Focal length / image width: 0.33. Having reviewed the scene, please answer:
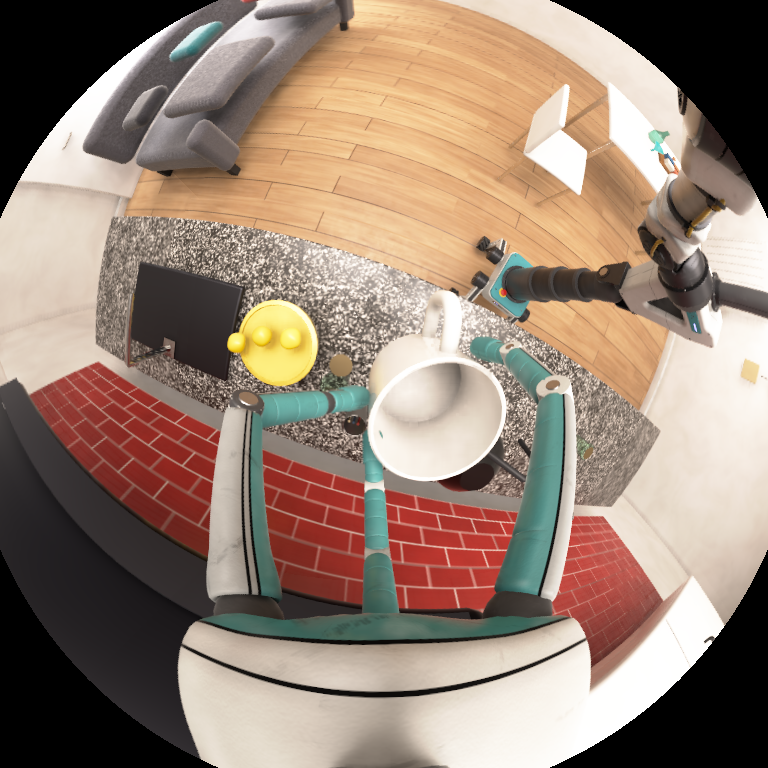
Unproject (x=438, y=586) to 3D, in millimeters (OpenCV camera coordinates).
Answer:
(145, 539, 508)

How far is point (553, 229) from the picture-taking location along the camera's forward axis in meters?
1.304

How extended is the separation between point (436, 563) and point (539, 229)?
79.05 inches

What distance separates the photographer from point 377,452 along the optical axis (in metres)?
0.153

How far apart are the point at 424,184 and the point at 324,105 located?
40.55 inches

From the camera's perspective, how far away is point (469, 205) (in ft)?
4.198

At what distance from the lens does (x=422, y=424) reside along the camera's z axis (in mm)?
229

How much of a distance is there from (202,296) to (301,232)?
1015mm

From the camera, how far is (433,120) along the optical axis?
3.389 ft

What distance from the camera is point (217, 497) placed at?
49mm

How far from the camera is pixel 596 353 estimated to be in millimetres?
1628

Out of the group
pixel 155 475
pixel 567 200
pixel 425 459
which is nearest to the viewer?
pixel 425 459

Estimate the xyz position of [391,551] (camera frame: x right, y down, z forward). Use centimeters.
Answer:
(2.1, 46.1, 58.8)

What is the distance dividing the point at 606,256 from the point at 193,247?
105.42 inches

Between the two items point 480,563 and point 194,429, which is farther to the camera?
point 194,429

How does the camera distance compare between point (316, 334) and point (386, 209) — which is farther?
point (386, 209)

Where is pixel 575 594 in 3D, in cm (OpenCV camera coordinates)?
(69.7, 76.7, 49.0)

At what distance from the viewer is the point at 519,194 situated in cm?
122.8

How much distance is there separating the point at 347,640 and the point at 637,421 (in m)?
1.536

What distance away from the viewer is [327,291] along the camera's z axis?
0.623 metres

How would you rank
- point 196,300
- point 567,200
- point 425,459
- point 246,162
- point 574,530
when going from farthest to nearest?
1. point 567,200
2. point 246,162
3. point 574,530
4. point 196,300
5. point 425,459

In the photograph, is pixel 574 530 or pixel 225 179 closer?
pixel 574 530

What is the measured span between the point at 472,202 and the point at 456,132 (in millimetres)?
602
